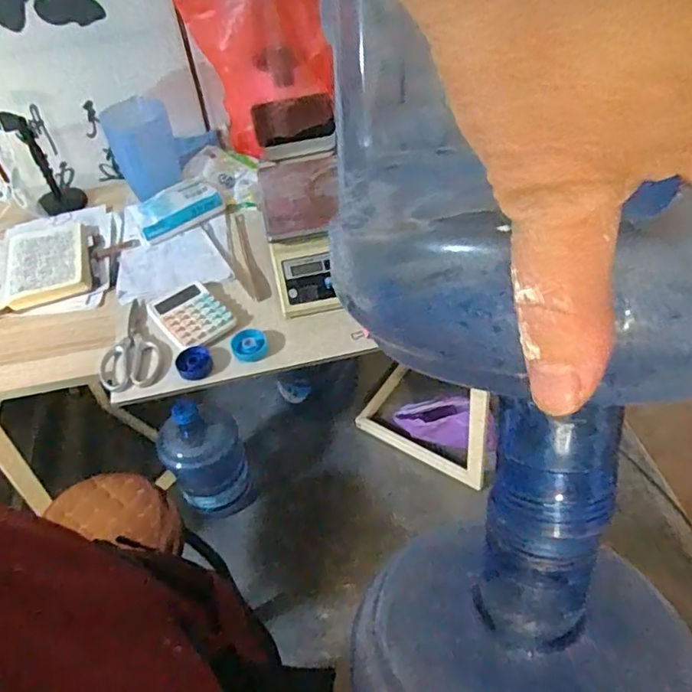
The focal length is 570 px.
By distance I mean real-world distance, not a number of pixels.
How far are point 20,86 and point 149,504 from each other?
1.000m

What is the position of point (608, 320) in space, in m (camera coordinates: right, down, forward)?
(0.063, -0.006, 0.136)

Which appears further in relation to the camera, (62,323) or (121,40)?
(121,40)

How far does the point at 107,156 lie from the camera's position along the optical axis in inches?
57.67

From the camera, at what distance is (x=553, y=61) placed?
4.03 inches

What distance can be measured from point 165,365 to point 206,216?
40.4cm

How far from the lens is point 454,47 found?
11.0 centimetres

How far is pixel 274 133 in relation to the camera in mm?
1304

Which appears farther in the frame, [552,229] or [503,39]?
[552,229]

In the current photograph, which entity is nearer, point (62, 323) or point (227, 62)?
point (62, 323)

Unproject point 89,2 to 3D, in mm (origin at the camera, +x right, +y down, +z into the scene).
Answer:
(-569, -760, 1260)

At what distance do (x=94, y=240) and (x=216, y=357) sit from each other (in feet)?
1.524

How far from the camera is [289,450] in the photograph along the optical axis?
1.804 meters

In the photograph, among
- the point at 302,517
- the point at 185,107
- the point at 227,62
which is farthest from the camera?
the point at 302,517

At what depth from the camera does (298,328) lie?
0.977 meters

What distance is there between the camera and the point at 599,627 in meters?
0.304

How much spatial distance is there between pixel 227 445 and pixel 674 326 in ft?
4.548

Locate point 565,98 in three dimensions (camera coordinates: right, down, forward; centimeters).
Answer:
(4.1, -4.6, 10.6)

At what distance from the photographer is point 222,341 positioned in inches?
37.88

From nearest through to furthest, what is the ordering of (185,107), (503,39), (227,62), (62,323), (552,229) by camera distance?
1. (503,39)
2. (552,229)
3. (62,323)
4. (227,62)
5. (185,107)

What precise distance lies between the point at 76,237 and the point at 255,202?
1.253 ft

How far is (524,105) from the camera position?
11.1 centimetres

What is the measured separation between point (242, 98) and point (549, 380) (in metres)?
1.311
